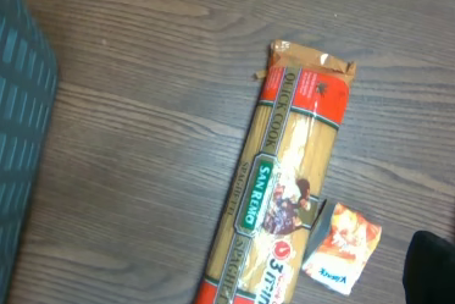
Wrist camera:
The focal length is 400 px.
**Would sliding the small orange packet at (347, 236) leftward in the image start closing the horizontal gap to the long spaghetti pack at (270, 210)? Return JSON.**
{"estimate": "yes"}

**If you nudge a selection box from the small orange packet at (347, 236) to the long spaghetti pack on this image using arrow keys, do you press left or right? Return JSON.**
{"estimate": "left"}

